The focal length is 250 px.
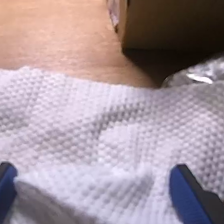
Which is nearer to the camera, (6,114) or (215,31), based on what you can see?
(6,114)

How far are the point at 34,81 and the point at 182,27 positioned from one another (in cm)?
11.7

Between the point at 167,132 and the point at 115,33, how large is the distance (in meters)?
0.108

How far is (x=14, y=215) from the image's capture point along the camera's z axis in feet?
0.327

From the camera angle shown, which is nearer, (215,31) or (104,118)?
(104,118)

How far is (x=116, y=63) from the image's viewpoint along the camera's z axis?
0.185 metres

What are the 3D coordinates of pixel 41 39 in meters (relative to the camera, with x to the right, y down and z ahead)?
(-0.058, -0.060, 0.192)

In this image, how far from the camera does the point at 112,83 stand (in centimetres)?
17.3

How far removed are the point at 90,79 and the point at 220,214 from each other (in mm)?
124

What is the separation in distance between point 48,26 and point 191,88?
13.4cm

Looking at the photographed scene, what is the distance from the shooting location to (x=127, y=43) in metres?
0.189

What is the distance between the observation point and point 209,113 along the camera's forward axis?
136 millimetres

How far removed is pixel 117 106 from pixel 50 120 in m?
0.042

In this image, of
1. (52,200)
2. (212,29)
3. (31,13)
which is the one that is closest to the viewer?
(52,200)

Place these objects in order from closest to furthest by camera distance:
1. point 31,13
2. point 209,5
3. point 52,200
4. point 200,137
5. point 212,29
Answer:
1. point 52,200
2. point 200,137
3. point 209,5
4. point 212,29
5. point 31,13

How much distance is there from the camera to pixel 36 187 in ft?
0.323

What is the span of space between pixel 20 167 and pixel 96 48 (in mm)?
114

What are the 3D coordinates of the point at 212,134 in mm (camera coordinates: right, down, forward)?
(56, 13, 130)

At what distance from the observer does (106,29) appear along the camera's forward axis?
211 mm

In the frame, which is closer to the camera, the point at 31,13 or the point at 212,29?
the point at 212,29

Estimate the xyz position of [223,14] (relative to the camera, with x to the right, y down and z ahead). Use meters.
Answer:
(0.087, -0.074, 0.165)

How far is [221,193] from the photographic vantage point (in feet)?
0.386

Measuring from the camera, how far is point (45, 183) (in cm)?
10.0
